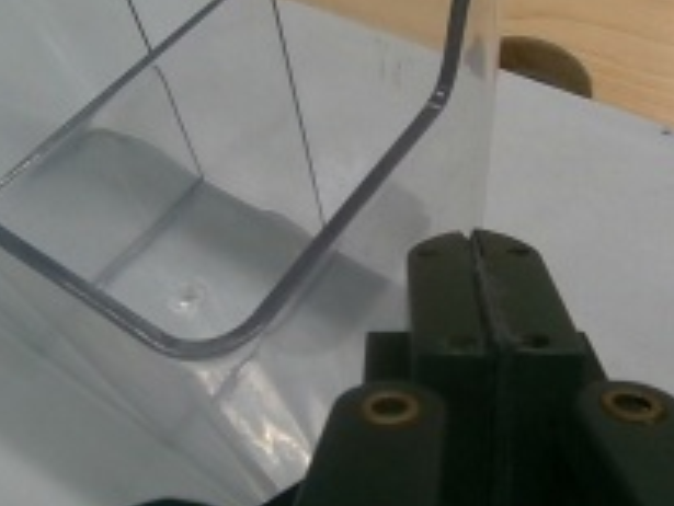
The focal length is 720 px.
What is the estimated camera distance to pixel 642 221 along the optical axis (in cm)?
17.3

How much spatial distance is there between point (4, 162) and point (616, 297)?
0.172m

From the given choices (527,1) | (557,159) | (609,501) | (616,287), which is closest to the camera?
(609,501)

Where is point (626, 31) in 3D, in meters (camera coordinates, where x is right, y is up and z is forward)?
(0.102, 0.078, 0.241)

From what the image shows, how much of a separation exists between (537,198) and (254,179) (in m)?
0.075

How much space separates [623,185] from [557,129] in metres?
0.025

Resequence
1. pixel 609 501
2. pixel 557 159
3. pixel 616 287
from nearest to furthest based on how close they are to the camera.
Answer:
pixel 609 501 < pixel 616 287 < pixel 557 159

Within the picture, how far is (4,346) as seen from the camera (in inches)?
6.87

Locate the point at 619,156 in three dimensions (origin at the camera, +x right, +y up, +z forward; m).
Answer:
(0.076, 0.026, 0.185)

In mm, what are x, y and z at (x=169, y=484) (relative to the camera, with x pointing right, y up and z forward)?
(-33, -47, 148)

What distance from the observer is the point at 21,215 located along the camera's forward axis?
7.75 inches

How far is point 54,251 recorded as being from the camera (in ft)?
0.621

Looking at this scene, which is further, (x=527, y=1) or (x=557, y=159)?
(x=527, y=1)

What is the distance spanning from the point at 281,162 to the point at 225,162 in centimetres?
1.5

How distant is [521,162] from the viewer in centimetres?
18.8

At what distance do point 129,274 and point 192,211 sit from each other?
0.89 inches

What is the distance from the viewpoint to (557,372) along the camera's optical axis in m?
0.074

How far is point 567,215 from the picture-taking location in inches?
6.95

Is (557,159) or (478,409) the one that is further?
(557,159)

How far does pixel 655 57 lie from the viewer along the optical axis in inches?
9.15

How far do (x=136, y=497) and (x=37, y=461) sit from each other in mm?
24

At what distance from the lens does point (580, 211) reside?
0.177m

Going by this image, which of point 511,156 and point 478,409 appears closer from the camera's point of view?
point 478,409
